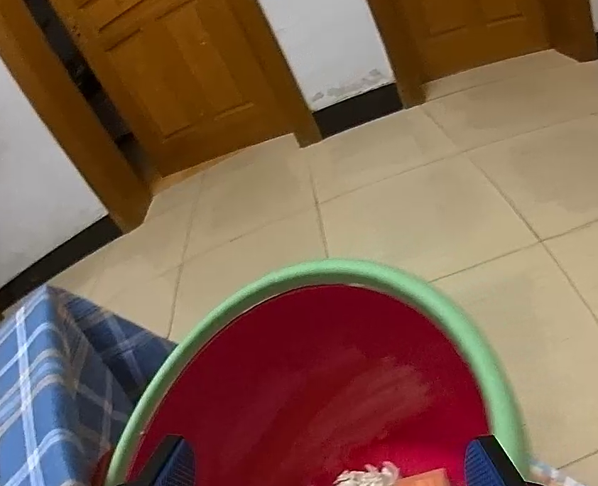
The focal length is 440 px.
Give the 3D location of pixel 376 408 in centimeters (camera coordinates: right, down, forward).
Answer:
(6.2, 13.3, 33.4)

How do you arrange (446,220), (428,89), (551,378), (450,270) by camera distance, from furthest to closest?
(428,89), (446,220), (450,270), (551,378)

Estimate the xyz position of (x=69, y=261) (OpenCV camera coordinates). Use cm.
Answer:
(-115.1, 4.6, 199.6)

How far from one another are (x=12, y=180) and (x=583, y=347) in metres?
2.169

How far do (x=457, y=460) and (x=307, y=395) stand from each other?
14.9 cm

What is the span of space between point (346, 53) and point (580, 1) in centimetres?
108.1

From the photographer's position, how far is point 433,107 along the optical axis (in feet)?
5.338

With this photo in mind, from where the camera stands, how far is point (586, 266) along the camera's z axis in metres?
0.796

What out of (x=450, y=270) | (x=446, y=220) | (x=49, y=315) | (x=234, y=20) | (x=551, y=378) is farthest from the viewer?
(x=234, y=20)

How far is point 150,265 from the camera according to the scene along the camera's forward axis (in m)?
1.596

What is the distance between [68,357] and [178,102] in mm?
1835

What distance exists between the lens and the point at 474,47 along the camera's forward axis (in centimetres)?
176.3

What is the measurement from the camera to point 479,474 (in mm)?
90

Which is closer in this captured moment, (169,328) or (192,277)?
(169,328)

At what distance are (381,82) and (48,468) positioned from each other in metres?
1.709

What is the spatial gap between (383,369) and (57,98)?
6.019 feet

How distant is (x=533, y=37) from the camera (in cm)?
173.0

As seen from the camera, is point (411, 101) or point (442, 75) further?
point (442, 75)

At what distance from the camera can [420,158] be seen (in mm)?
1370

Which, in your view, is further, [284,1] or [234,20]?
[234,20]

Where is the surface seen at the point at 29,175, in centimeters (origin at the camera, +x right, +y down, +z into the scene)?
(-121.6, -35.7, 171.7)

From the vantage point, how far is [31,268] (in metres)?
1.989

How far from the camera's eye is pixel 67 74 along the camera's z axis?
168.6 centimetres
